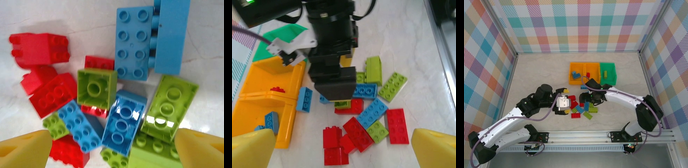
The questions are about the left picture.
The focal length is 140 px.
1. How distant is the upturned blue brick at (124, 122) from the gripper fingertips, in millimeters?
52 mm
